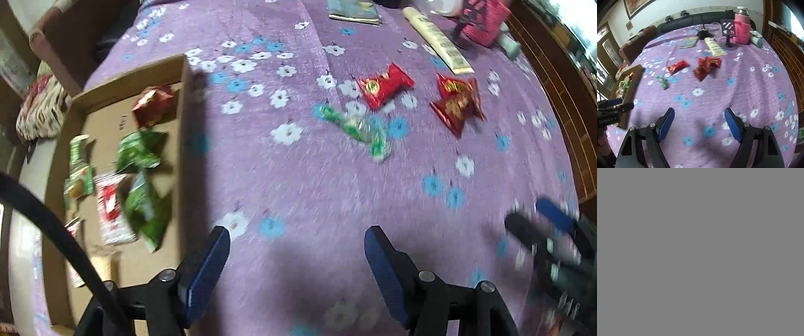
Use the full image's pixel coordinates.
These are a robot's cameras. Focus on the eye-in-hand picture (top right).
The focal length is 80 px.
Prompt: Depth reading at the red packet seen at (678, 67)?
Response: ~24.5 centimeters

Prompt: Is it the case that the pink-sleeved bottle seen at (741, 30) lies farther from the camera than the point at (661, 46)?
Response: No

Prompt: From where the camera sits, does the point at (712, 136) lie nearer than the green candy seen at (662, 81)?
Response: Yes

Prompt: What distance is the point at (745, 127) from the camera at?
Response: ~6.5 centimeters

Prompt: Find the distance between the point at (698, 142) and the camera.
Response: ~13.1 centimeters

Prompt: The point at (673, 113) is it farther from camera than the point at (720, 39)?
Response: No

Prompt: What depth would a depth sensor at the camera report for the point at (691, 45)?
Response: ~33.4 centimeters

